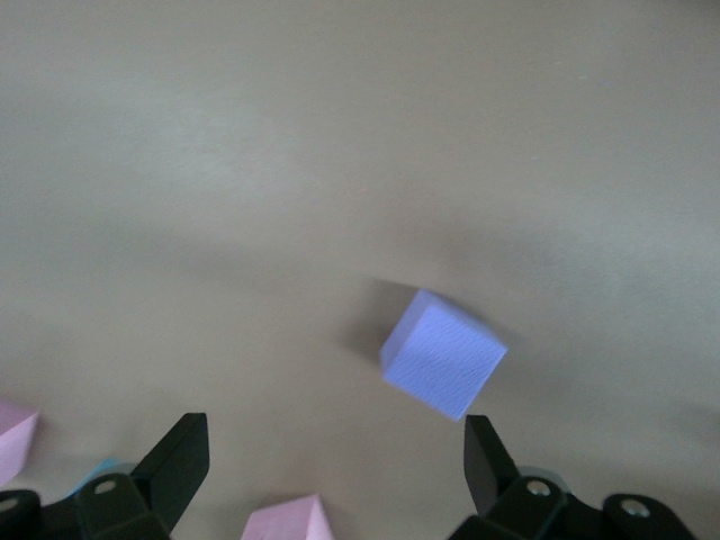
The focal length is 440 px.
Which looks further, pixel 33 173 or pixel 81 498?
pixel 33 173

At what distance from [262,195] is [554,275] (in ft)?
0.767

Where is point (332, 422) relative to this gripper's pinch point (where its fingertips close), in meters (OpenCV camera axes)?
(-0.016, 0.061, 0.200)

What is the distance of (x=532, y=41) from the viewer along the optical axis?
31.2 cm

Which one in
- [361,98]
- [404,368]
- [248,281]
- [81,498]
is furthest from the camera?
[248,281]

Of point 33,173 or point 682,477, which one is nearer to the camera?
point 33,173

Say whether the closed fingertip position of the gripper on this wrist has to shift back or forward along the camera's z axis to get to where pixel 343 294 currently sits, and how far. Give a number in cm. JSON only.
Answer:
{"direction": "forward", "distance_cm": 18.1}

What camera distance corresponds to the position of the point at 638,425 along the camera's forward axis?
356 millimetres

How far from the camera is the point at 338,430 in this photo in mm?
365

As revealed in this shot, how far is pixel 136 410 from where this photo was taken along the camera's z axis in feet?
1.207

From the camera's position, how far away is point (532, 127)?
321 mm

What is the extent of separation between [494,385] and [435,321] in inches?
4.27

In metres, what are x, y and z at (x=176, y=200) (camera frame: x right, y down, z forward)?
(-0.146, -0.057, 0.337)

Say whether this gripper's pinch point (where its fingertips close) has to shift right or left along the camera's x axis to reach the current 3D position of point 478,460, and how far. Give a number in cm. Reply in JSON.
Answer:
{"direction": "right", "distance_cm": 4.5}

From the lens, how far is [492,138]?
1.060ft

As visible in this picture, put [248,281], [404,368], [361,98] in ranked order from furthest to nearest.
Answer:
[248,281] > [361,98] > [404,368]

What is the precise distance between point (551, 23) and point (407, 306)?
231 millimetres

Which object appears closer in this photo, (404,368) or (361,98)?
(404,368)

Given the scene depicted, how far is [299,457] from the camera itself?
37.0 cm

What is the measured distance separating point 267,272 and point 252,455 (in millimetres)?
159

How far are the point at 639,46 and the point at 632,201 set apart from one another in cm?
11.0

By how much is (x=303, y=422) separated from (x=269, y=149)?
0.223 metres

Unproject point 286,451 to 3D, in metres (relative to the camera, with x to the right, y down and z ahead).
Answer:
(-0.066, 0.150, 0.369)

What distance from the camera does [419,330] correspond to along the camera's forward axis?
0.943 feet

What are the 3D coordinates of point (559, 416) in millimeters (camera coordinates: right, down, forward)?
(161, 117, 357)

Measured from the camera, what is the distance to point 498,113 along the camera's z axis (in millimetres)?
320

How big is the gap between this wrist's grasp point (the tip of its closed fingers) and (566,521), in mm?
87
